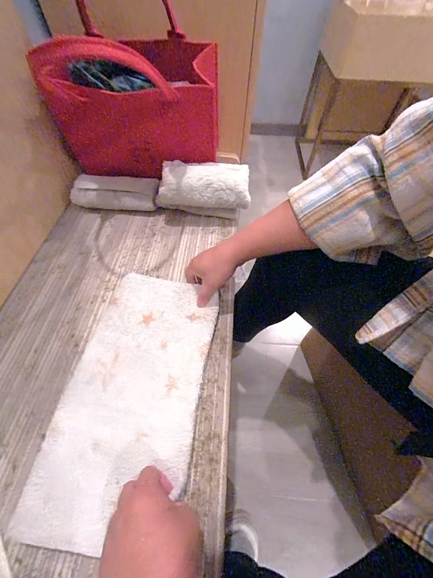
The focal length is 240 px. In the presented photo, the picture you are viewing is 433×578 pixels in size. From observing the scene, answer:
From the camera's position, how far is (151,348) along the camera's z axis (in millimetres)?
354

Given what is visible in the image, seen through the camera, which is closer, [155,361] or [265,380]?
[155,361]

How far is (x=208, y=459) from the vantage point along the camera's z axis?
0.973 feet

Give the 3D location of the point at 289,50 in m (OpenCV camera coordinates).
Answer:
(0.340, -1.115, 1.145)

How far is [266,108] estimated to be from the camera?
1.363 meters

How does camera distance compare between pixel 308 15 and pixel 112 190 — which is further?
pixel 308 15

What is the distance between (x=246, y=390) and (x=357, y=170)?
638 mm

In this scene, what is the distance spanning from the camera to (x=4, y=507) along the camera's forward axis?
0.876ft

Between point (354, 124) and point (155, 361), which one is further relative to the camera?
point (354, 124)

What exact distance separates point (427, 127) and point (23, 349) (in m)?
0.548

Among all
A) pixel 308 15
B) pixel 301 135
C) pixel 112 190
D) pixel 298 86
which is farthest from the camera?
pixel 301 135

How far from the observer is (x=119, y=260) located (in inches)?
18.39

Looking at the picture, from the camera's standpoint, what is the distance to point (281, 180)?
4.499 feet

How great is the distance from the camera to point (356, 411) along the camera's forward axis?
2.174 feet

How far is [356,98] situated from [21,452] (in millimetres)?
1845

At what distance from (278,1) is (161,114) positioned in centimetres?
97.0

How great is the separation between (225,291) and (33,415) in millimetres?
322

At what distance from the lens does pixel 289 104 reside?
1410mm

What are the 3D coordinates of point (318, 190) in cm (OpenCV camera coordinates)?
(12.0, -11.6, 28.7)

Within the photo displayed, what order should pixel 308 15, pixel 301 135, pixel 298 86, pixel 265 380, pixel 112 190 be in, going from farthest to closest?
pixel 301 135 > pixel 298 86 > pixel 308 15 > pixel 265 380 > pixel 112 190

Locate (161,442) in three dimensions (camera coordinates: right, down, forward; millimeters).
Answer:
(-65, 183, 292)

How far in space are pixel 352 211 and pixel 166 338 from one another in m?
0.291

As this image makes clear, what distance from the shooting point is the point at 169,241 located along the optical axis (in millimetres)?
498
